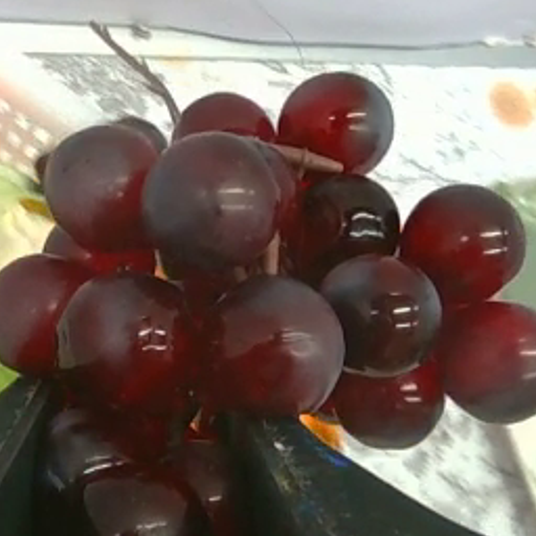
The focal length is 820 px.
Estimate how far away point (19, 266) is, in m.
0.131
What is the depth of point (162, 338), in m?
0.112
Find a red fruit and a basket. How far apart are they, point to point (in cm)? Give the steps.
Red fruit: at (463, 235), depth: about 13.6 cm
Basket: at (30, 105), depth: about 35.6 cm
Gap across the image: about 12.6 cm
Depth gap = 35.6 - 13.6 = 22.0 cm
Total distance = sqrt(gap across the image^2 + depth gap^2) = sqrt(12.6^2 + 22.0^2) = 25.4 cm
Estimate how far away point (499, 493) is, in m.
0.495
